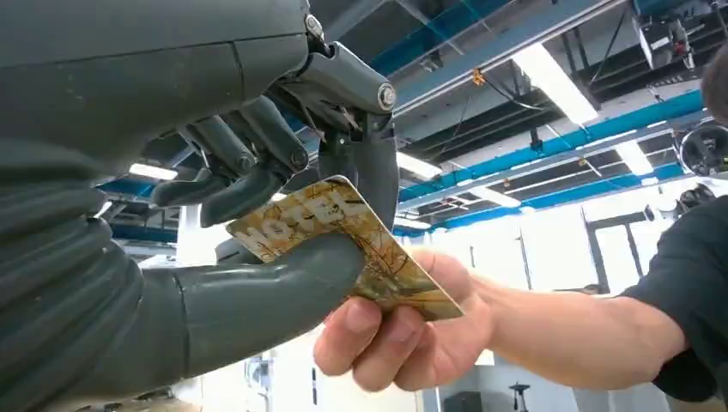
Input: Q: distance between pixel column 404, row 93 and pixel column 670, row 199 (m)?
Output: 1.70 m
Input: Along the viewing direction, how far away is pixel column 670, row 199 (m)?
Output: 1.38 m
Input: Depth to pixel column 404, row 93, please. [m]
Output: 2.59 m
